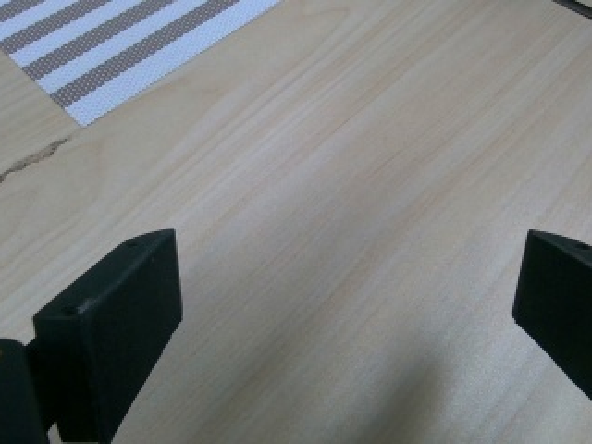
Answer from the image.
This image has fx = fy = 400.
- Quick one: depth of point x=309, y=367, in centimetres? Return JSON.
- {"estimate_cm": 12.5}
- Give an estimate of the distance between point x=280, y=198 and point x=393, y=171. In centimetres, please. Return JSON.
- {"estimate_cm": 4.6}
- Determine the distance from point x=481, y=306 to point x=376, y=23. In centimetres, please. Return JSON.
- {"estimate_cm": 14.3}
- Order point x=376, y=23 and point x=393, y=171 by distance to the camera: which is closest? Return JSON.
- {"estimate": "point x=393, y=171"}
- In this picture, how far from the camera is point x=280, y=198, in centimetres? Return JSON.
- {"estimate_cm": 15.2}
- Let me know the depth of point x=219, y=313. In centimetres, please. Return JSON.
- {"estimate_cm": 13.3}
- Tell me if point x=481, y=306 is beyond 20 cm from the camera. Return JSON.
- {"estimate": false}
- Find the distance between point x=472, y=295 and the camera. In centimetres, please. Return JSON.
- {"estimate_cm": 13.5}
